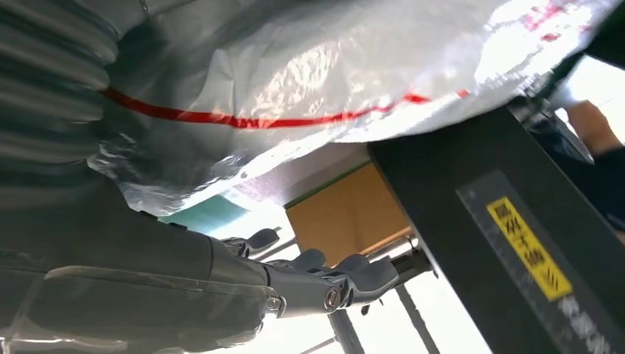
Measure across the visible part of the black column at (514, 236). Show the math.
True size ≈ 15.0 cm
Edge pixels: (448, 281), (581, 193)
Size in pixels = √((581 - 448)² + (281 - 193)²) = 159 px
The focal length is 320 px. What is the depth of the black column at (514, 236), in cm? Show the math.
Distance = focal length · true size / size in pixels = 320 · 15.0 / 159 = 30.2 cm
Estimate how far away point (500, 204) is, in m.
0.311
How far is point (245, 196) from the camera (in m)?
0.343
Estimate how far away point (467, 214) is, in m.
0.316
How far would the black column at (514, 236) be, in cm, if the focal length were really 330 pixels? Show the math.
Distance = focal length · true size / size in pixels = 330 · 15.0 / 159 = 31.1 cm
